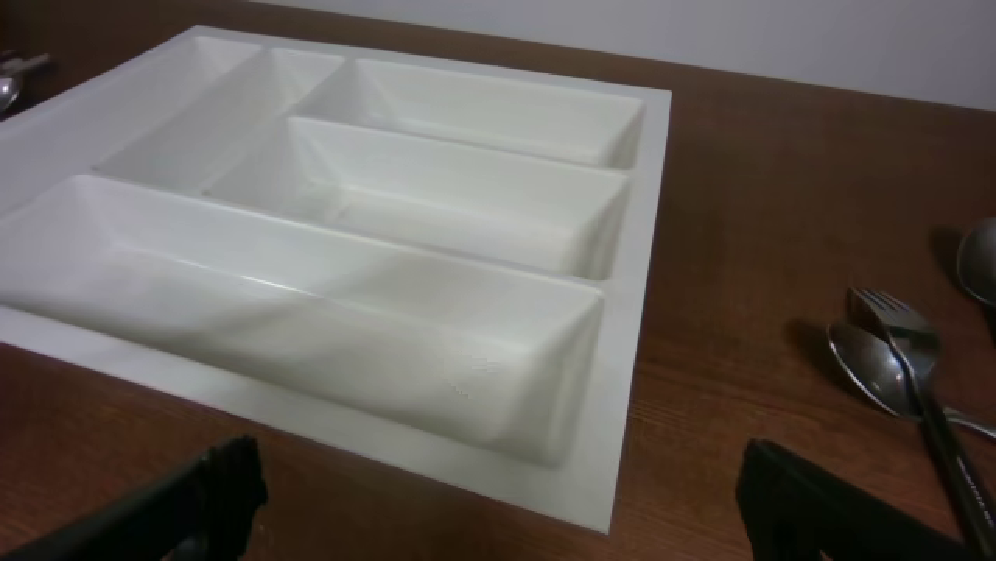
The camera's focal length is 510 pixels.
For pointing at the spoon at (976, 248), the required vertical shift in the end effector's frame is down.
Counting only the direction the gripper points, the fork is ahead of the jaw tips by 147mm.
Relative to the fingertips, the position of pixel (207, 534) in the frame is lower.
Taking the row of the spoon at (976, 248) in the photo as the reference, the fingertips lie below it.
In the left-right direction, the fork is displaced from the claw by 207mm right.
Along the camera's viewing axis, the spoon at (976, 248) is 306mm out.
